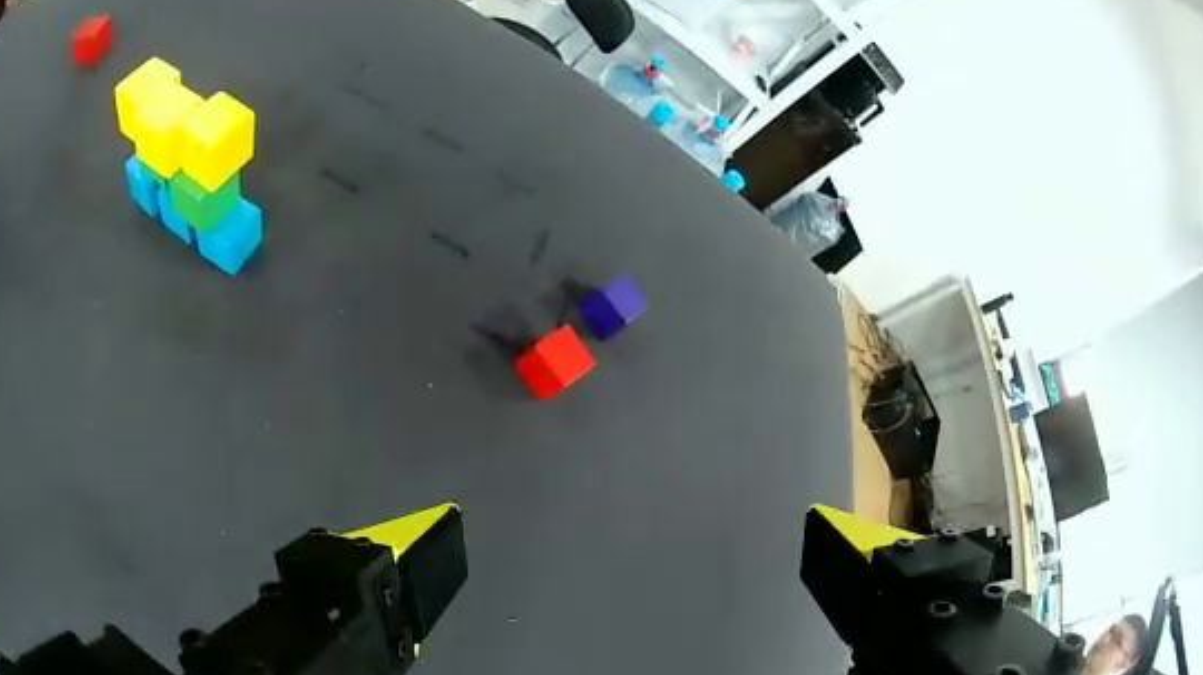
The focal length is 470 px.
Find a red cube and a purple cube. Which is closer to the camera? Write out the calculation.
Red cube: pixel (560, 357), depth ≈ 26.6 cm
Purple cube: pixel (609, 308), depth ≈ 31.2 cm
Compare the depths: 26.6 < 31.2
Closer: red cube
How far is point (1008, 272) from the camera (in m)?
2.062
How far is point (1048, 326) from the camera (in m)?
2.166
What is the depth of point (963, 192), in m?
1.854
